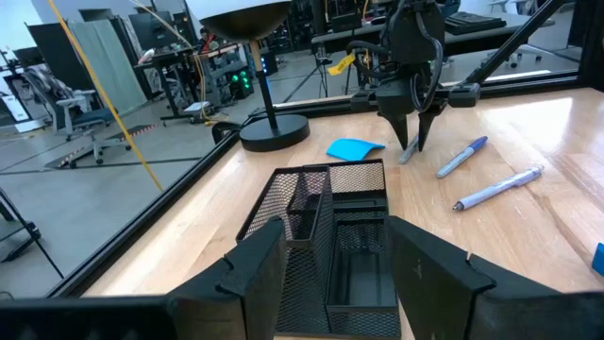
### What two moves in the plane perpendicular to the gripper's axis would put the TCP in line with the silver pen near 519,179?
0.251 m to the right, 0.078 m down

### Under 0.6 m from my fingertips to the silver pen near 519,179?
yes

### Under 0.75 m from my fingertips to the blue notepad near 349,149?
yes

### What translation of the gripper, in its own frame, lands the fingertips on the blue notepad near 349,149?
0.068 m to the right, 0.090 m down, 0.428 m forward

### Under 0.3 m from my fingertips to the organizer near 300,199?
yes

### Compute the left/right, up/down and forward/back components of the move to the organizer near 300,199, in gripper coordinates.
0.015 m to the left, 0.079 m down, 0.193 m forward

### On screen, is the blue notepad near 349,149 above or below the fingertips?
above

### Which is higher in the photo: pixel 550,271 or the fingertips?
the fingertips

